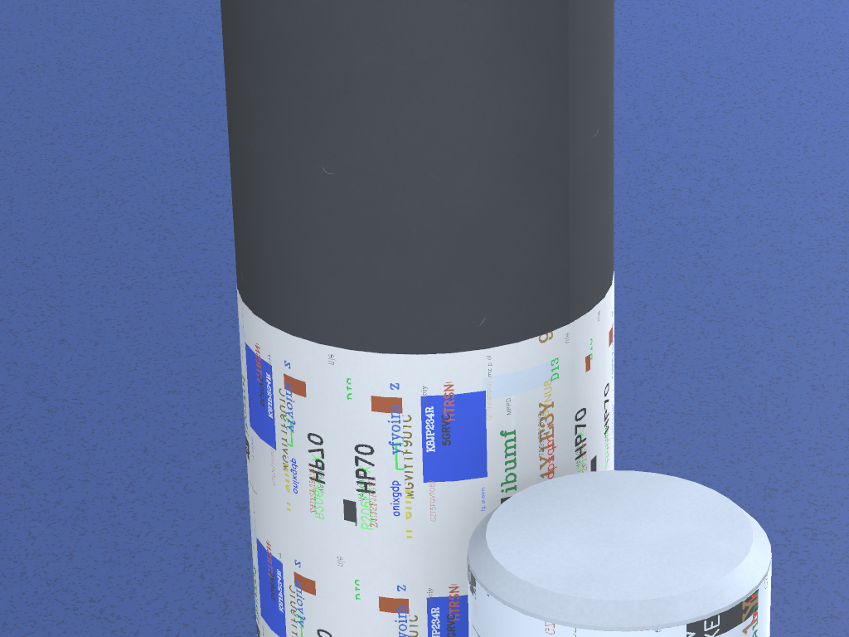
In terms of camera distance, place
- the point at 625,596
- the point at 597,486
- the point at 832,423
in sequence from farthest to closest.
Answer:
the point at 832,423
the point at 597,486
the point at 625,596

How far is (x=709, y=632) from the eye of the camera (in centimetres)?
60.5

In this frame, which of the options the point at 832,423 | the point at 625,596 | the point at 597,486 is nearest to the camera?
the point at 625,596

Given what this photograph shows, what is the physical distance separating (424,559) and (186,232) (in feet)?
1.507

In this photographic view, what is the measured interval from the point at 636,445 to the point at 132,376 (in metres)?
0.178

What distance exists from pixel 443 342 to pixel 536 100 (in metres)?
0.058

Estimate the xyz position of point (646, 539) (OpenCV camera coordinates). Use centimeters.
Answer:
(4.8, 4.8, 62.4)

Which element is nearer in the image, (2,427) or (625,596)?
(625,596)

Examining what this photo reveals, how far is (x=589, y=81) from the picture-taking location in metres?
0.629

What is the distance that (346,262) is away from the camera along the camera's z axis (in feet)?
2.062

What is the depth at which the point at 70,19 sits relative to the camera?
52.35 inches

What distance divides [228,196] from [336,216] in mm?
508

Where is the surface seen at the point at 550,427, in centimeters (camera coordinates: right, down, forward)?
(2.8, 2.5, 65.3)

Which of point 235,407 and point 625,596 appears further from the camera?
point 235,407

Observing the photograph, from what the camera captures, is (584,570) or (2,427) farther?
(2,427)

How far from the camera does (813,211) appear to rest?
1100mm

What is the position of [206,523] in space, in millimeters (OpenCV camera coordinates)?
(-67, 63, 889)

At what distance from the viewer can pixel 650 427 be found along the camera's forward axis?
940 mm

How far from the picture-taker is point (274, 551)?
678mm

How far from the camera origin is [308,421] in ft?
2.138

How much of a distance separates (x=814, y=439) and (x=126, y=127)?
15.26 inches

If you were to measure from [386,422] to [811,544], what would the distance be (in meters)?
0.261

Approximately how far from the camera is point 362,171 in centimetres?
61.8
